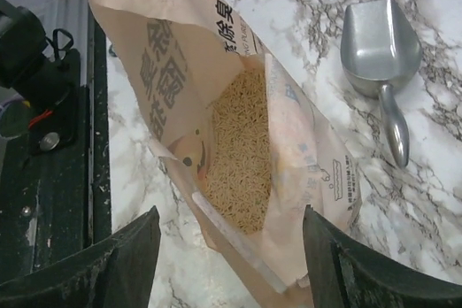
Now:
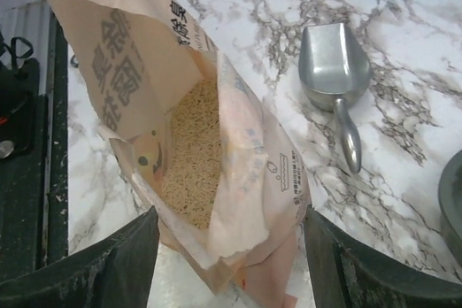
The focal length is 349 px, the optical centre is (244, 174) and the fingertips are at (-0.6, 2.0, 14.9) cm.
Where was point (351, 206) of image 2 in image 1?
[397, 201]
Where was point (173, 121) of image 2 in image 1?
[215, 115]
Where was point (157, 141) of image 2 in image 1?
[201, 139]
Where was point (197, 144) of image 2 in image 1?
[240, 139]
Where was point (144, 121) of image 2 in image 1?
[188, 121]
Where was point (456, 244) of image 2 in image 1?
out of view
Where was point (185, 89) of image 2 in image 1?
[226, 82]
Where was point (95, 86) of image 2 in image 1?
[142, 93]
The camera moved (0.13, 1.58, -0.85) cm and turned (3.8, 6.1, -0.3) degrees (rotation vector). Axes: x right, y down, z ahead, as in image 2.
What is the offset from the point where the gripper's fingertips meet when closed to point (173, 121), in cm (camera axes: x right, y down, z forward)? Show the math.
Match in image 1: (215, 115)
Lens distortion: small
With the camera's turn undone = (215, 115) rotated by (-3.8, -6.1, 0.3) degrees = (178, 138)
Parallax in y = 138 − 121 = 17 px
Pixels from centre = 138 − 174 = -36 px
Depth = (focal length × move down − pixels from centre × move ahead) / parallax = (349 × 1.58 − (-36) × (-0.85)) / 17 = (551.42 − 30.6) / 17 = 520.82 / 17 = 30.6 cm
Right of the camera = (x − centre x) × depth / focal length = (173 − 244) × 30.6 / 349 = -6.2 cm
Down from the camera = (y − centre y) × depth / focal length = (121 − 174) × 30.6 / 349 = -4.6 cm
From the fingertips = (right, down, depth) − fingertips = (-6.2, -4.6, 30.6) − (-0.6, 2.0, 14.9) = (-5.6, -6.6, 15.7) cm
If I closed now, would that point be between the fingertips? no
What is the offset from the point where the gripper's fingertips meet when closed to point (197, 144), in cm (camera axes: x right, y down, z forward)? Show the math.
Match in image 1: (240, 139)
Lens distortion: small
With the camera's turn undone = (240, 139) rotated by (-3.8, -6.1, 0.3) degrees = (203, 162)
Parallax in y = 162 − 144 = 18 px
Pixels from centre = 162 − 174 = -12 px
Depth = (focal length × move down − pixels from centre × move ahead) / parallax = (349 × 1.58 − (-12) × (-0.85)) / 18 = (551.42 − 10.2) / 18 = 541.22 / 18 = 30.1 cm
Right of the camera = (x − centre x) × depth / focal length = (197 − 244) × 30.1 / 349 = -4.1 cm
Down from the camera = (y − centre y) × depth / focal length = (144 − 174) × 30.1 / 349 = -2.6 cm
From the fingertips = (right, down, depth) − fingertips = (-4.1, -2.6, 30.1) − (-0.6, 2.0, 14.9) = (-3.5, -4.6, 15.2) cm
If I closed now, would that point be between the fingertips? no
